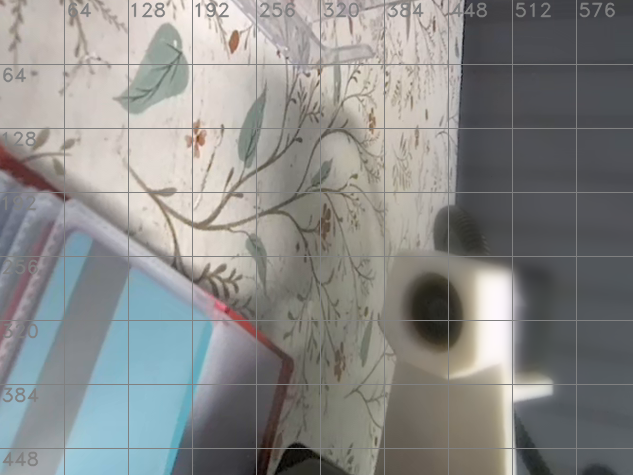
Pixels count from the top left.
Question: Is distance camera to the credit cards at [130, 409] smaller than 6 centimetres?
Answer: no

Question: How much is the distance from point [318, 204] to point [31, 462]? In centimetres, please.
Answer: about 19.3 centimetres

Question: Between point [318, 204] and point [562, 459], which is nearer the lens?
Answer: point [318, 204]

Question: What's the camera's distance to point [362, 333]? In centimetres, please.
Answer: about 38.0 centimetres

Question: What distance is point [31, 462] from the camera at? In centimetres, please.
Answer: about 11.7 centimetres

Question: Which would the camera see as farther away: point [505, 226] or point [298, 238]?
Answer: point [505, 226]

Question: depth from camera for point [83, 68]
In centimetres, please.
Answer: about 13.7 centimetres

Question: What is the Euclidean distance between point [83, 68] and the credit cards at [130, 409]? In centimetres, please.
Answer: about 7.1 centimetres

